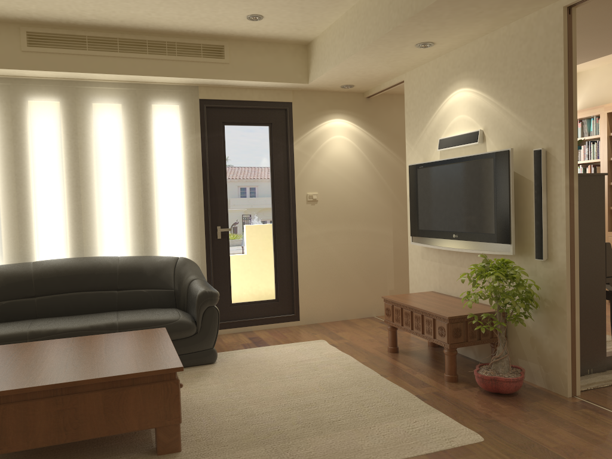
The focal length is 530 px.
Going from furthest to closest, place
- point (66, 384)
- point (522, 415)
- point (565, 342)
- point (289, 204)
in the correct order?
1. point (289, 204)
2. point (565, 342)
3. point (522, 415)
4. point (66, 384)

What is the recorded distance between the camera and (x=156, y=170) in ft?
17.4

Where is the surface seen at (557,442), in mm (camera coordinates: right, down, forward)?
(1366, 1158, 2882)

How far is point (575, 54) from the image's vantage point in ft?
11.3

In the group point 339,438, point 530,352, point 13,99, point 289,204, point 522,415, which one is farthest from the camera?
point 289,204

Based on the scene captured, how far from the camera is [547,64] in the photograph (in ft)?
11.6

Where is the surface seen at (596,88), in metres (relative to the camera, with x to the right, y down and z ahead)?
(3.80, -1.85, 6.93)

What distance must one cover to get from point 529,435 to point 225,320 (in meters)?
3.41

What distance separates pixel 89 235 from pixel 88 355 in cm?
220

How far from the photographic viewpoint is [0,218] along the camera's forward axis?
4.85 m

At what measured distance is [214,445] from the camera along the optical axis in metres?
2.98

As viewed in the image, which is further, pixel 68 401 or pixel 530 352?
pixel 530 352

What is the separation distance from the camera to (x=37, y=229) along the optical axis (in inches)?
195

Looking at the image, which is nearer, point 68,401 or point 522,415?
point 68,401

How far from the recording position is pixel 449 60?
454 centimetres

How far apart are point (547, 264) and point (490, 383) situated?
2.95 ft

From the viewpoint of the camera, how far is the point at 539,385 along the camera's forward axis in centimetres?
375

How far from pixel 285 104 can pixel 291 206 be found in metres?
1.11

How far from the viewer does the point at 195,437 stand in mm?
3101

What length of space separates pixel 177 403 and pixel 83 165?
3.05m

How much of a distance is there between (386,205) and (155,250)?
267 cm

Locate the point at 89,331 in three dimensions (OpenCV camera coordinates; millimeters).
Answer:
(-1703, 808, 4177)

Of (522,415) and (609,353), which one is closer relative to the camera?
(522,415)
